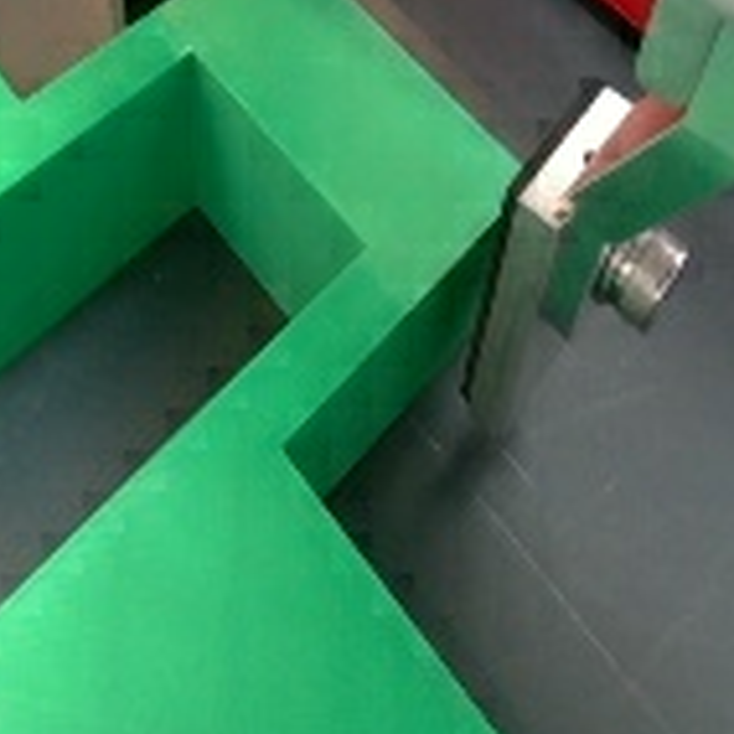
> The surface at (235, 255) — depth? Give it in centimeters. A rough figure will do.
Approximately 15 cm
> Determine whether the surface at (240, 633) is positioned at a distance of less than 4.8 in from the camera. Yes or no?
Yes
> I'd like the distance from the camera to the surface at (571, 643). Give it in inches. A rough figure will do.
Approximately 5 in
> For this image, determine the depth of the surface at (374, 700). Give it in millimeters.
Approximately 93 mm
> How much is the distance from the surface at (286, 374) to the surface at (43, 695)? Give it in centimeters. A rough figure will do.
Approximately 5 cm
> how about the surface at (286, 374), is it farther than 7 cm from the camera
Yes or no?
Yes
